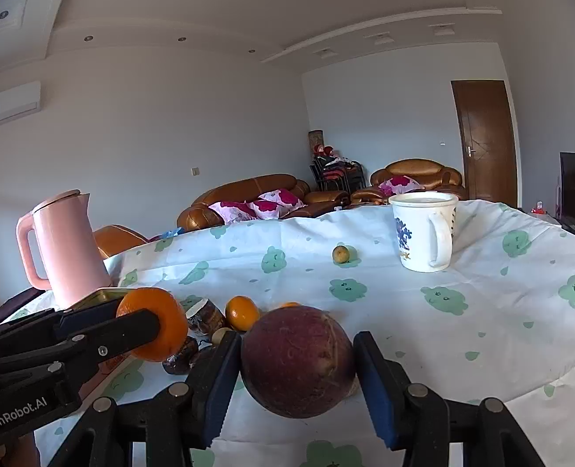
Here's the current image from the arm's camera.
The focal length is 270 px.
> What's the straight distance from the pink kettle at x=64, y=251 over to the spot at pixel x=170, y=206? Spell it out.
Two hundred fifty-six centimetres
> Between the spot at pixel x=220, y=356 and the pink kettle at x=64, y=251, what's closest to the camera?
The spot at pixel x=220, y=356
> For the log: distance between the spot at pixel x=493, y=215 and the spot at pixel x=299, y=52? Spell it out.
Four hundred thirty-two centimetres
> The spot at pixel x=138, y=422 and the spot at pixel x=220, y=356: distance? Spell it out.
Four centimetres
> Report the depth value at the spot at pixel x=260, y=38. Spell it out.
Three hundred three centimetres
